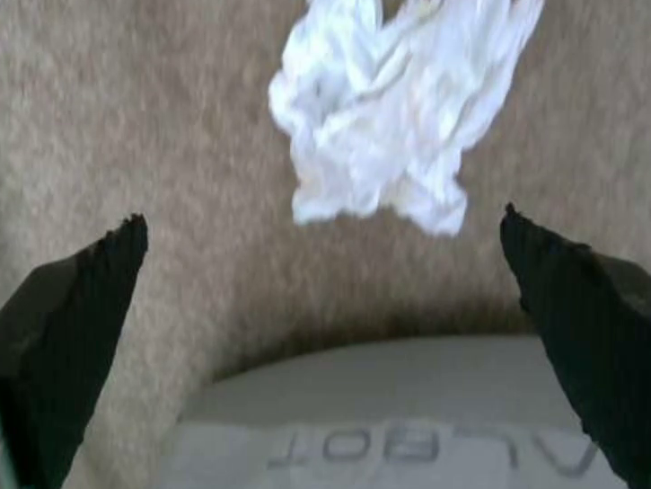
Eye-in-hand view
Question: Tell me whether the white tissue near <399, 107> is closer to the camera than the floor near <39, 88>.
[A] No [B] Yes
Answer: [B] Yes

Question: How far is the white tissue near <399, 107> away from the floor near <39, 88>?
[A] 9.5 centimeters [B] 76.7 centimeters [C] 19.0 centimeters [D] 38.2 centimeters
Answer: [C] 19.0 centimeters

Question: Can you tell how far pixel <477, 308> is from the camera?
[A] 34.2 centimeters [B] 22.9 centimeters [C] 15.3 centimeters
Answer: [B] 22.9 centimeters

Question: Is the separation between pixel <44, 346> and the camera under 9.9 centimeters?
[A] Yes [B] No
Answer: [A] Yes

